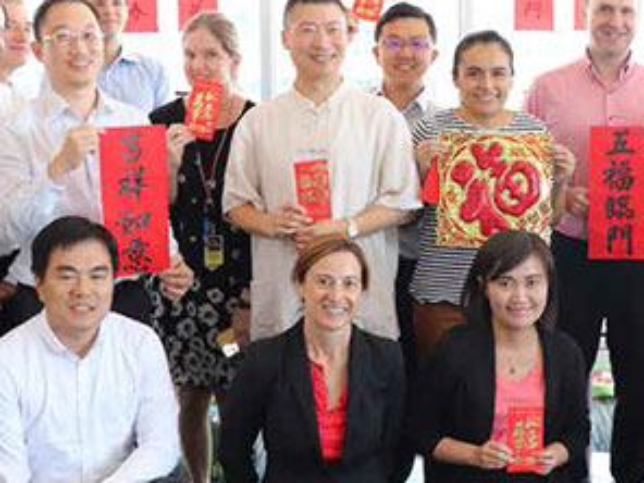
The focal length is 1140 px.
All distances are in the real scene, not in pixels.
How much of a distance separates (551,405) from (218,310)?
1074 mm

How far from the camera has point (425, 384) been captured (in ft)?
8.72

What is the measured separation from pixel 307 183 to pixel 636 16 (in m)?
1.07

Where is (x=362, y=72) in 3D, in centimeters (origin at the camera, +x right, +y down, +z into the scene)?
(18, -73, 497)

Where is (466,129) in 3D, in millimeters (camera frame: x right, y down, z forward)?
(370, -288, 2917)

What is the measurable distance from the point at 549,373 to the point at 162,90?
76.6 inches

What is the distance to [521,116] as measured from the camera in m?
2.94

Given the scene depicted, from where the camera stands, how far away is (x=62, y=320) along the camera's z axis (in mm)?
2577

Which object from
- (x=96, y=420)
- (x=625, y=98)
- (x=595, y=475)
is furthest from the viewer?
(x=595, y=475)

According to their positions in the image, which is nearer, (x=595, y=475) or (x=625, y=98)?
(x=625, y=98)

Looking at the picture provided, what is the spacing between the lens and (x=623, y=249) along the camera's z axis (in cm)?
293

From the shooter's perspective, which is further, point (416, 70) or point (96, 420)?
point (416, 70)

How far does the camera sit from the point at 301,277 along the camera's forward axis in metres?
2.66

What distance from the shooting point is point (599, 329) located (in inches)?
122

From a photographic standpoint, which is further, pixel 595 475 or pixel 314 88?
pixel 595 475

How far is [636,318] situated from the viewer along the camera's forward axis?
304 cm

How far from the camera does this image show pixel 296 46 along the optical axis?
9.53 ft

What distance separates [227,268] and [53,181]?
63cm

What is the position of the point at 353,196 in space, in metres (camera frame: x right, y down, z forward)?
(0.08, -0.11, 2.86)

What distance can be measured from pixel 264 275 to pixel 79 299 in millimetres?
552

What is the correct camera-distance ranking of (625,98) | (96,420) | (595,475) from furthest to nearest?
(595,475)
(625,98)
(96,420)

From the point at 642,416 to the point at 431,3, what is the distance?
2.30 meters

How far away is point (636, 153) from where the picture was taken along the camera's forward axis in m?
2.90
